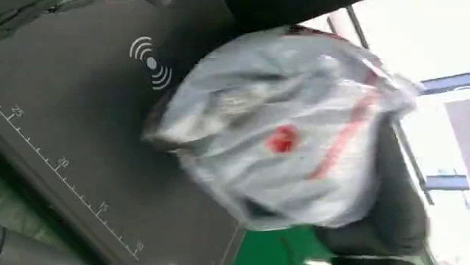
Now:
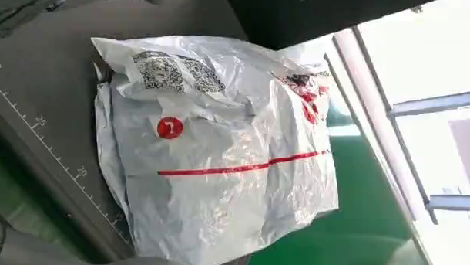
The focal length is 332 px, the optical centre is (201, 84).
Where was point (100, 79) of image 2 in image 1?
moved
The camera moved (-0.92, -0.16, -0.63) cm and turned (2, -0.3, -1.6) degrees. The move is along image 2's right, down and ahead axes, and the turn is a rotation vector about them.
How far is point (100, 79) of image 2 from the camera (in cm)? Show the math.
Match in image 1: it moved, so can't triangulate
Depth by eye ≈ 22.5 cm
